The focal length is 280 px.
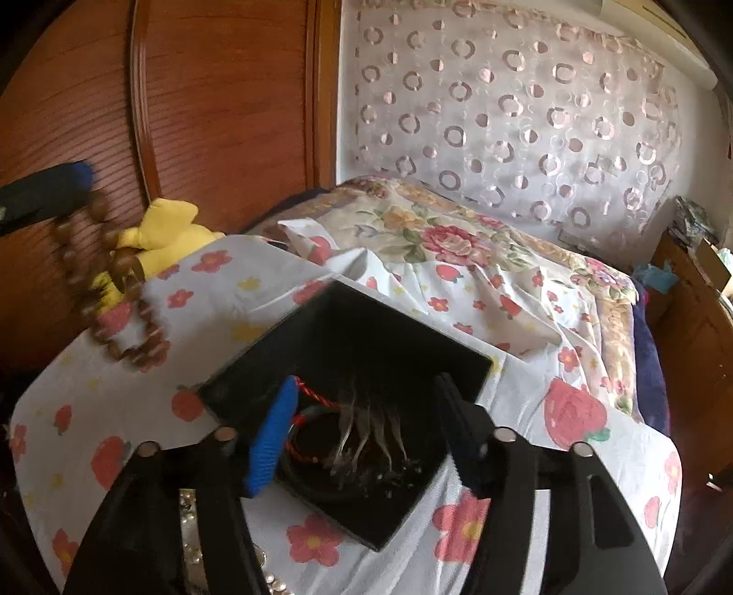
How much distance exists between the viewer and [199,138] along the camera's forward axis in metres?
0.62

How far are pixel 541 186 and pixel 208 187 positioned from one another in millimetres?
1783

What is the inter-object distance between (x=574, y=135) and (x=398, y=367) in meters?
1.84

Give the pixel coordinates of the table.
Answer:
(626, 465)

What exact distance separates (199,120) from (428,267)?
0.83 m

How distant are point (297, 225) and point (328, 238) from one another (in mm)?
109

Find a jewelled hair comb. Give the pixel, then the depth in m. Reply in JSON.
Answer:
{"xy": [371, 439], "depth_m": 0.170}

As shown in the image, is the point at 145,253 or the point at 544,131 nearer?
the point at 145,253

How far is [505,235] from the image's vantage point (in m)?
1.00

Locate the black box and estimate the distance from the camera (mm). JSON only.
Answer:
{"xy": [274, 347], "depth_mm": 179}

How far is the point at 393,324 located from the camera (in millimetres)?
191

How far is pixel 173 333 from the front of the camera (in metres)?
0.24

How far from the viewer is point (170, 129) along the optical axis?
1.701 ft

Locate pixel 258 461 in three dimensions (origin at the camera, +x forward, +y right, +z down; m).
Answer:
(0.067, -0.030, 0.043)

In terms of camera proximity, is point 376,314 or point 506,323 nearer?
point 376,314

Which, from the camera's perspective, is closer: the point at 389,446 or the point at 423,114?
the point at 389,446

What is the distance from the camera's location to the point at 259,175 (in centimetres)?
90.8

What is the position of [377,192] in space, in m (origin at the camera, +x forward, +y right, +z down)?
(1.098, 0.051, -0.478)

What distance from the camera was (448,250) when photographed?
0.88 meters

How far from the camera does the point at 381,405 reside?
0.19 m
